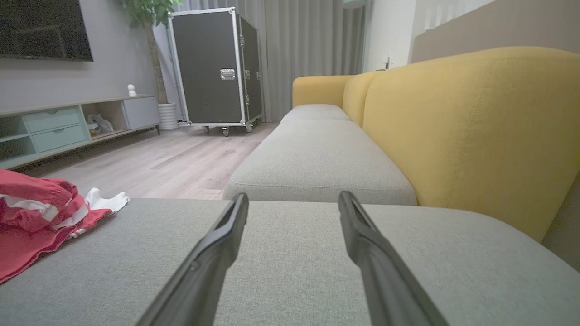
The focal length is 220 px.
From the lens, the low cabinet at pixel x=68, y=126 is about 1.8 m away.
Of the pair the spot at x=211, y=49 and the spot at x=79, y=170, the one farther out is the spot at x=211, y=49.
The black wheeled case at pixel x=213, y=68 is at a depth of 2.4 m.
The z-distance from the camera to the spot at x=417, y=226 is 0.4 m.
